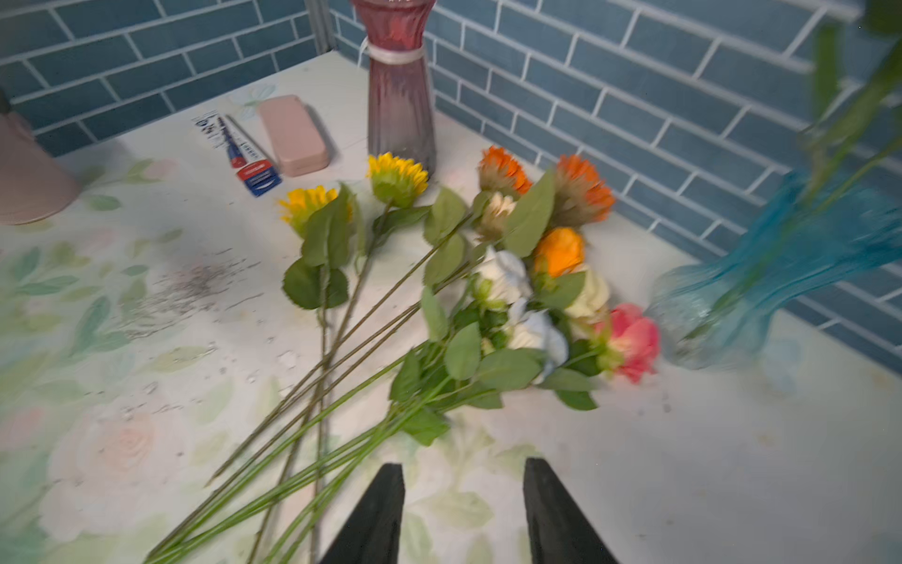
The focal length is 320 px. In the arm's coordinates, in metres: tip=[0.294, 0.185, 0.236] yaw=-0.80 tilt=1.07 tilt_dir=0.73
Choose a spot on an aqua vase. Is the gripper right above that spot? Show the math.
Aqua vase: at (806, 243)
Where the gripper would land: (437, 508)
Gap right in the picture ≈ 0.259 m
Gap up in the picture ≈ 0.148 m
Picture right, in the arm's axes = (cos(yaw), sin(yaw)) = (cos(-0.80), sin(-0.80)) = (0.697, -0.717)
Picture up, in the arm's axes = (-sin(yaw), cos(yaw)) = (0.717, 0.697)
Move = gap right * picture right + gap up * picture up = 0.259 * (0.697, -0.717) + 0.148 * (0.717, 0.697) = (0.287, -0.083) m
Goal = tip + move = (0.294, 0.185) + (0.287, -0.083) = (0.581, 0.102) m
Length of the move = sqrt(0.287^2 + (-0.083)^2) = 0.299 m
Lined up (within 0.02 m)? 0.299 >= 0.02, so no
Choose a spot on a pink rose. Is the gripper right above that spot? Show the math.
Pink rose: at (634, 339)
Where the gripper would land: (437, 508)
Gap right in the picture ≈ 0.199 m
Gap up in the picture ≈ 0.139 m
Picture right, in the arm's axes = (cos(yaw), sin(yaw)) = (cos(-0.80), sin(-0.80)) = (0.697, -0.717)
Picture up, in the arm's axes = (-sin(yaw), cos(yaw)) = (0.717, 0.697)
Move = gap right * picture right + gap up * picture up = 0.199 * (0.697, -0.717) + 0.139 * (0.717, 0.697) = (0.238, -0.046) m
Goal = tip + move = (0.294, 0.185) + (0.238, -0.046) = (0.532, 0.139) m
Length of the move = sqrt(0.238^2 + (-0.046)^2) = 0.242 m
Lined up (within 0.02 m)? 0.242 >= 0.02, so no
